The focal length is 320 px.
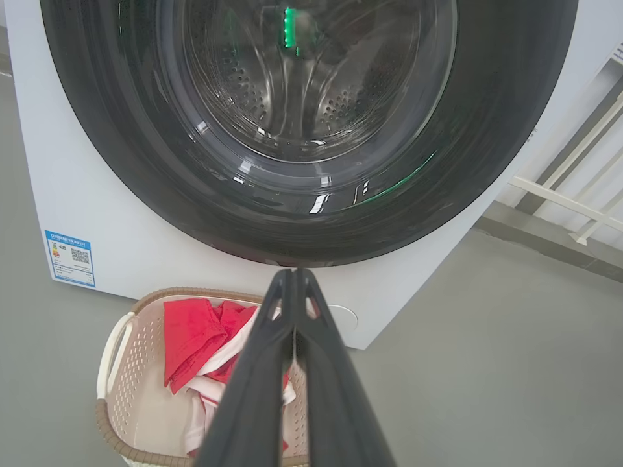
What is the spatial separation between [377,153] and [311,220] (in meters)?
0.117

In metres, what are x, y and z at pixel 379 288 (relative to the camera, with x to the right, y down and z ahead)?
(0.112, 0.092, 0.534)

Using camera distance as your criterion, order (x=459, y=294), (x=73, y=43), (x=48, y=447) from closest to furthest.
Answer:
(x=73, y=43) < (x=48, y=447) < (x=459, y=294)

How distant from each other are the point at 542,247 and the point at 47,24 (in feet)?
5.271

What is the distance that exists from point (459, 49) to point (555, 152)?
4.056ft

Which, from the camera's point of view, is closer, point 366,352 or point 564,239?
point 366,352

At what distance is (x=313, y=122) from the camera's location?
0.392m

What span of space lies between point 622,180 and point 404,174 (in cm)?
141.9

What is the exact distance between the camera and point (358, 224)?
409 mm

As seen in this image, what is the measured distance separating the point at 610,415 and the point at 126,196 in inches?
46.01

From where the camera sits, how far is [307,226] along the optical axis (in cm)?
41.1

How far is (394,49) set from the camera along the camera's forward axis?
1.090 ft

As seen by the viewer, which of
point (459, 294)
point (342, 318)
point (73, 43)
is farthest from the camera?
point (459, 294)

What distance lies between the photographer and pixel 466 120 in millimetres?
333

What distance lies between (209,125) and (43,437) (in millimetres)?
457

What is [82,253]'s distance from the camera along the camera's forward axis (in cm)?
48.7

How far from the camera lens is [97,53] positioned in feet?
0.944

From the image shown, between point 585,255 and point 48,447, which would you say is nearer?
point 48,447

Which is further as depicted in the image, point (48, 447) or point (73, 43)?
point (48, 447)

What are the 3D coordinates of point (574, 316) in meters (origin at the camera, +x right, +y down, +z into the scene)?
(0.850, 0.268, 1.046)

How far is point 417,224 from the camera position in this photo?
15.90 inches

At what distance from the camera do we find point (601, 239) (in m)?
1.412

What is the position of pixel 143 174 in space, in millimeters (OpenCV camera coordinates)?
(-199, -70, 360)
